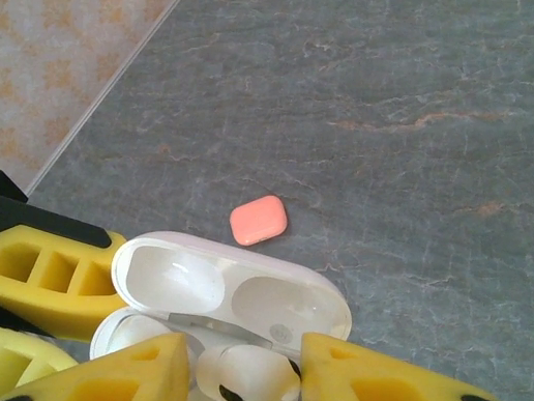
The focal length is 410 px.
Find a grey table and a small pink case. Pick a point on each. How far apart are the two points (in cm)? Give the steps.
Grey table: pixel (404, 79), depth: about 45.1 cm
Small pink case: pixel (258, 220), depth: about 42.4 cm
Gap across the image: about 22.7 cm
Depth gap = 45.1 - 42.4 = 2.7 cm
Distance = sqrt(gap across the image^2 + depth gap^2) = sqrt(22.7^2 + 2.7^2) = 22.9 cm
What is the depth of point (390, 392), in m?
0.071
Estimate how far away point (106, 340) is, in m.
0.100
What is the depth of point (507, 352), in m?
0.315
